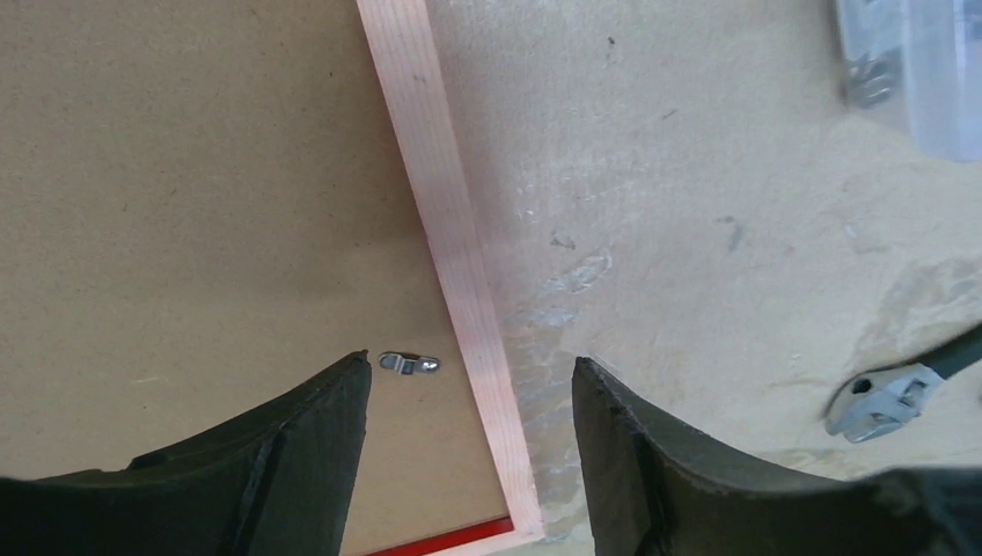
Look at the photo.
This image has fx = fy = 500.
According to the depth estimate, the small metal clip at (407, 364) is 0.190 meters from the camera.
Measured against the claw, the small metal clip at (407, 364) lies left.
